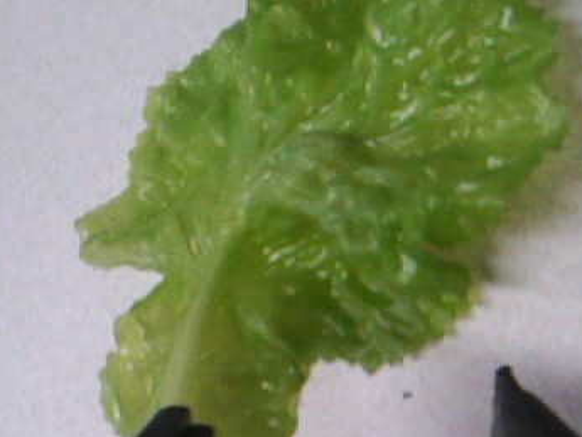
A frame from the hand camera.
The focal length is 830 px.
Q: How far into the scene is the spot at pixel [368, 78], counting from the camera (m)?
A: 0.18 meters
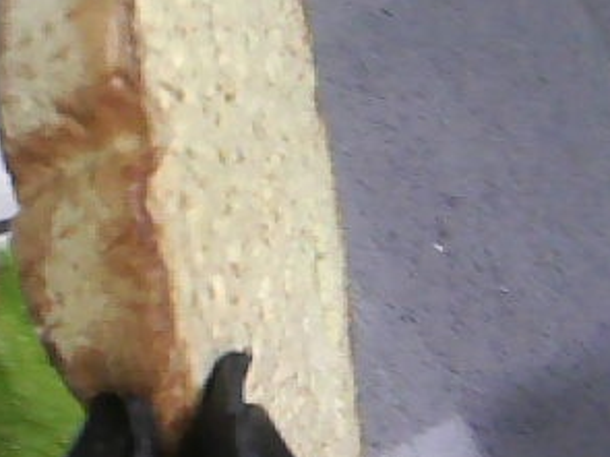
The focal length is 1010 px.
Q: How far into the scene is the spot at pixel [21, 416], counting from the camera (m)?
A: 0.31 meters
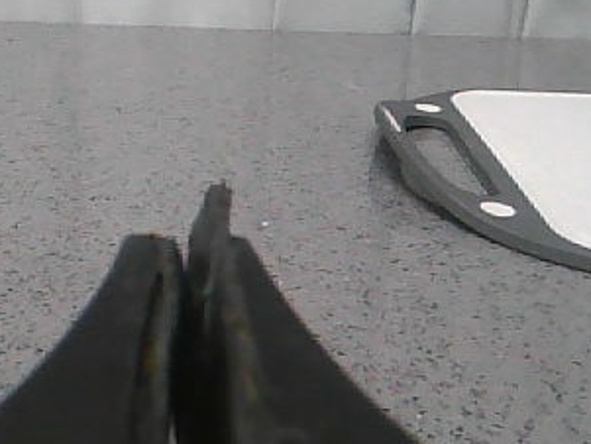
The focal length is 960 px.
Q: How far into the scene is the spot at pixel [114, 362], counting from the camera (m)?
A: 0.09 meters
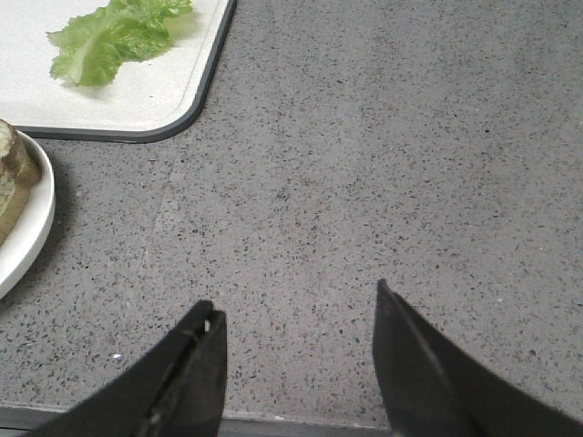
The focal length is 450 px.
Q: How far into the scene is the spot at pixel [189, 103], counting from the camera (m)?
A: 0.37 meters
